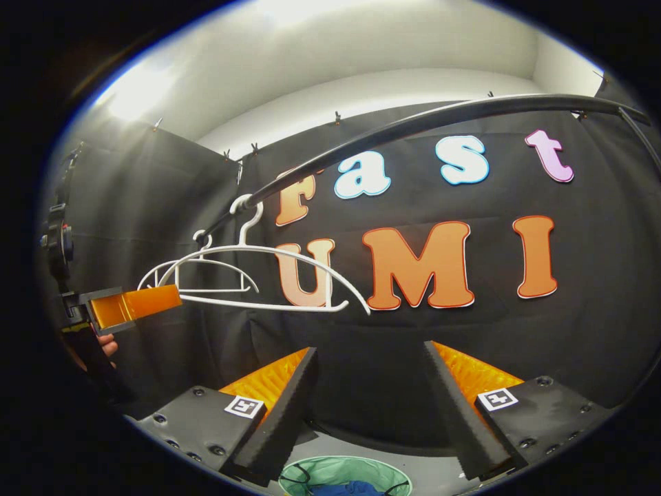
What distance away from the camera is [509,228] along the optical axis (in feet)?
1.77

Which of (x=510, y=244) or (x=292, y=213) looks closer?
(x=510, y=244)

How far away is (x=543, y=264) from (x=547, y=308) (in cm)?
17.3

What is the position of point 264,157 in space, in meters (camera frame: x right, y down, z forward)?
(-0.431, -0.631, 1.223)

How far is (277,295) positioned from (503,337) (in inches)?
35.16

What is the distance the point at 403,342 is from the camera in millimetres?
628

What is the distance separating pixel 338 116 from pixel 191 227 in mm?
1001

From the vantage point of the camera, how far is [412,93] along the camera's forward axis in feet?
3.79

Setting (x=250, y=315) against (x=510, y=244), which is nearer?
(x=510, y=244)

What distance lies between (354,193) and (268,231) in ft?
1.57

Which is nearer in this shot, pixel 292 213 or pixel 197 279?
pixel 197 279

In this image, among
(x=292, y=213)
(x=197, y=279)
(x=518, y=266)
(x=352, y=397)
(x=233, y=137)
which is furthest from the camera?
(x=233, y=137)

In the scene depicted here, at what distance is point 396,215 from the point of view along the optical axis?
75.2cm

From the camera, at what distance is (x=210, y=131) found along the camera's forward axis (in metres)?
2.28

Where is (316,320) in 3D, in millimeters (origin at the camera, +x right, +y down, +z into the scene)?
(-60, 311, 795)

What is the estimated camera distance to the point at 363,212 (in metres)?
0.82

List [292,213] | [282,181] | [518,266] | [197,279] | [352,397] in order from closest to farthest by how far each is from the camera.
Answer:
[282,181], [518,266], [352,397], [197,279], [292,213]

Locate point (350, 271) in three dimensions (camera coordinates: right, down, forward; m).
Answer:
(0.073, 0.096, 0.796)

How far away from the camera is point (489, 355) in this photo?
0.49 m

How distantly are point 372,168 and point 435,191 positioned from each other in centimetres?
28.8

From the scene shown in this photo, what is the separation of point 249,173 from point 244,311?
3.022 ft

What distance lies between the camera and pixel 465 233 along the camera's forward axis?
0.61 m

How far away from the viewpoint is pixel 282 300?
0.90 m
